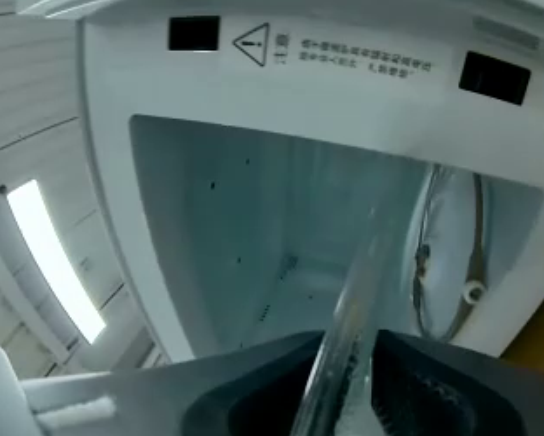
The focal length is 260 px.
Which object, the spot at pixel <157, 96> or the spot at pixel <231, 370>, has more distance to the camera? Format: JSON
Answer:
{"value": "spot at pixel <157, 96>"}
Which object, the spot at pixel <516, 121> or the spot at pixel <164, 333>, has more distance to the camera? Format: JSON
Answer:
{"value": "spot at pixel <164, 333>"}
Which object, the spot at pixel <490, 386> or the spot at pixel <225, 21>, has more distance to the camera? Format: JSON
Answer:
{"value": "spot at pixel <225, 21>"}
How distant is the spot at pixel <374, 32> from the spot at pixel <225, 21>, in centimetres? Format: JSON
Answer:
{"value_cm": 4.6}
